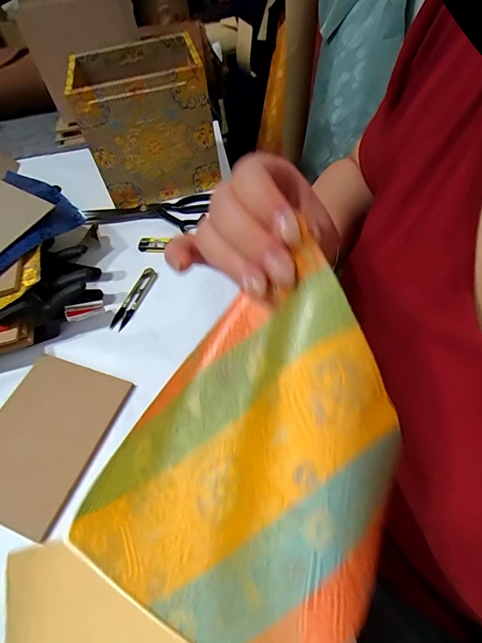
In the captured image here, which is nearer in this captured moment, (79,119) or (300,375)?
(300,375)

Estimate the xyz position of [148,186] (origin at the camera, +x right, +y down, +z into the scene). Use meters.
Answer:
(-0.146, -0.212, 0.580)

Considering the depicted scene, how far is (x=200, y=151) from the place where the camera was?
1.837ft

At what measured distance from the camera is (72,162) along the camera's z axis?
78.9 centimetres

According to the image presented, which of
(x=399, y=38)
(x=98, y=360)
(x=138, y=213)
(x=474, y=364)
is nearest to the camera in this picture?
(x=474, y=364)

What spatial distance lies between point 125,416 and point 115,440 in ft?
0.088

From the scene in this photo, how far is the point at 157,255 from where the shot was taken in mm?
531

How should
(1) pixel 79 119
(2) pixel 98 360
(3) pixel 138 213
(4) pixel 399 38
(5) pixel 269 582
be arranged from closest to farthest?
(5) pixel 269 582
(2) pixel 98 360
(1) pixel 79 119
(3) pixel 138 213
(4) pixel 399 38

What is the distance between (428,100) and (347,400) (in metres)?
0.199

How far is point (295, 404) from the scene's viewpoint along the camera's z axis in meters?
0.161

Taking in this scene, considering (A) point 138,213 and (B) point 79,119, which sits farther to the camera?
(A) point 138,213

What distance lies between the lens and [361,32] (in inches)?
43.48

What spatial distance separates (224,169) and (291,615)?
58.9 centimetres

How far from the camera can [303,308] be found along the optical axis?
6.61 inches

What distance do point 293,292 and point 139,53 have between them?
0.602 m

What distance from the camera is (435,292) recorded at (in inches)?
7.89

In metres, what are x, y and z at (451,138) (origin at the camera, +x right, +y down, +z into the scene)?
(0.117, -0.101, 0.204)

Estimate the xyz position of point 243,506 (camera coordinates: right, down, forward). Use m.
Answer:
(0.001, 0.084, 0.168)

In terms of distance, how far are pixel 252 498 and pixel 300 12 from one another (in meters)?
1.618

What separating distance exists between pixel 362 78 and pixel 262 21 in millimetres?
475

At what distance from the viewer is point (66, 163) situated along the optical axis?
77.8 cm

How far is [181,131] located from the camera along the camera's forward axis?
530 mm

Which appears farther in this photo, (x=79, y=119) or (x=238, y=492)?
(x=79, y=119)
